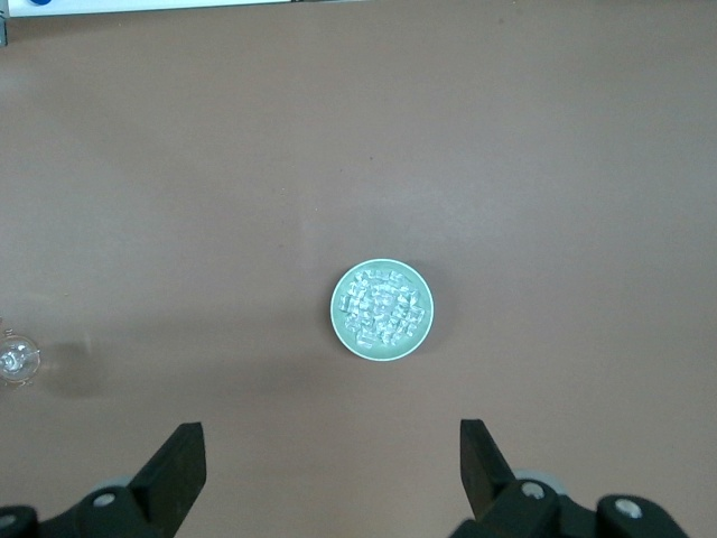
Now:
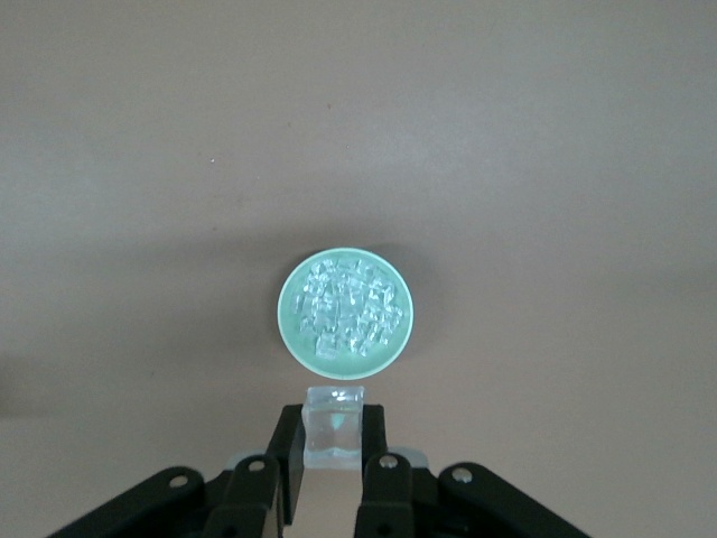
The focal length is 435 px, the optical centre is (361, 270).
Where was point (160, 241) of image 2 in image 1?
[240, 255]
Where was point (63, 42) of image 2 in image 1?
[184, 111]
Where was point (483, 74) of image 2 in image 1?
[483, 138]
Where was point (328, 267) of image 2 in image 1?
[368, 275]
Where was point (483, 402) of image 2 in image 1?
[487, 390]
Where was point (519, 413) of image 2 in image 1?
[516, 399]
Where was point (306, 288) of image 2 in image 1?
[351, 291]
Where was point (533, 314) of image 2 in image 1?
[525, 317]
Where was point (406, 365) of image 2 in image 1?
[425, 357]
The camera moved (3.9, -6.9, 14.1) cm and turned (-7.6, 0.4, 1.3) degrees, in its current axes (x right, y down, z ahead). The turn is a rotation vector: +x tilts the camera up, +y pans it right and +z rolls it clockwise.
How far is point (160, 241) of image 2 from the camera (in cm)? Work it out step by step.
In image 1: (240, 255)
Lens distortion: small
With the camera's turn undone = (240, 255) rotated by (7.6, -0.4, -1.3) degrees = (234, 199)
Shift in x = 234 − 160 = 74 px
Pixels from centre = 234 − 361 = -127 px
Depth = (focal length × move right − pixels from centre × move ahead) ÷ shift = (435 × 3.9 − (-127) × 14.1) ÷ 74 = (1696.5 − (-1790.7)) ÷ 74 = 3487.2 ÷ 74 = 47.1 cm
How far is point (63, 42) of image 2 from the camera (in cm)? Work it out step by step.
In image 1: (184, 111)
Lens distortion: small
With the camera's turn undone = (184, 111) rotated by (7.6, -0.4, -1.3) degrees = (165, 46)
Shift in x = 165 − 63 = 102 px
Pixels from centre = 165 − 361 = -196 px
Depth = (focal length × move right − pixels from centre × move ahead) ÷ shift = (435 × 3.9 − (-196) × 14.1) ÷ 102 = (1696.5 − (-2763.6)) ÷ 102 = 4460.1 ÷ 102 = 43.7 cm
